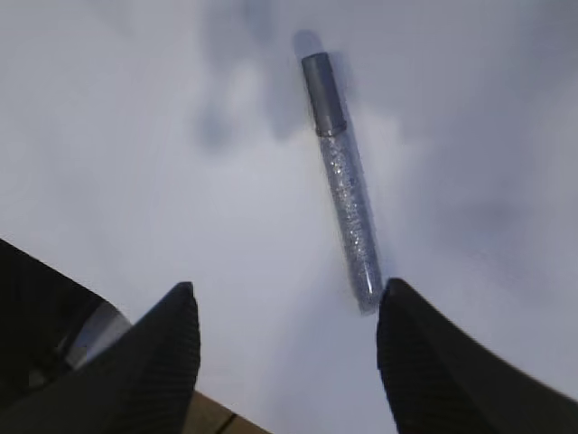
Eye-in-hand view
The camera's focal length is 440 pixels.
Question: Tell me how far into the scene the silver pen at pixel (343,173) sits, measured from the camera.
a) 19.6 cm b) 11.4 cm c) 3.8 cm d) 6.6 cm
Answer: a

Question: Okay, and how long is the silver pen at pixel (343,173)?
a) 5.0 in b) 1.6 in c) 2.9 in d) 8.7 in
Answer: a

